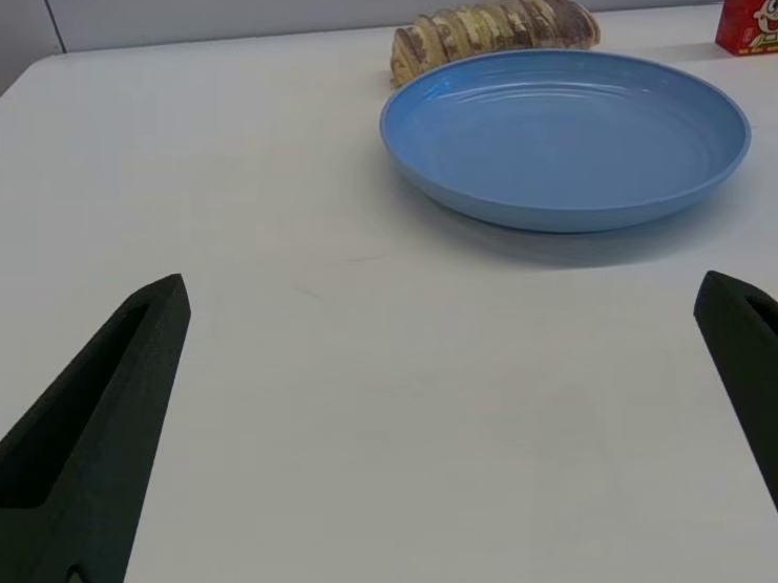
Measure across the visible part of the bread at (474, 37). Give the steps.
Physical size ≈ 14.9 cm
Edge pixels: (391, 55), (590, 12)
Size in pixels = √((590 - 391)² + (55 - 12)²) = 204 px
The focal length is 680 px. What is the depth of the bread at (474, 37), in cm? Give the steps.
Depth = focal length · physical size / size in pixels = 680 · 14.9 / 204 = 49.7 cm
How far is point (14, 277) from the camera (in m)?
0.34
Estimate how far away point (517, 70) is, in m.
0.45
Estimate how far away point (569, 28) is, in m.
0.47
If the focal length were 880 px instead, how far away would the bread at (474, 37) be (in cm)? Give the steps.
Depth = focal length · physical size / size in pixels = 880 · 14.9 / 204 = 64.3 cm
